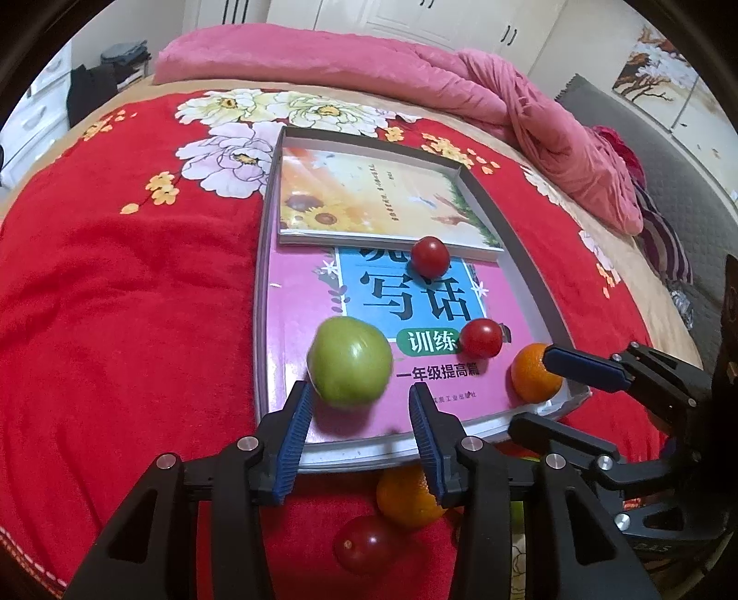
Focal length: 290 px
**How much jaw opening does the green fruit located at 349,355 require? Round it. Write numbers in words.**
Four centimetres.

**Which is more close to camera, the green fruit located at 349,355 or the red flowered blanket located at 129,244?**
The green fruit.

**Estimate the camera's range to the red tomato located at 429,255. Round it. Write numbers in words.**
Nineteen centimetres.

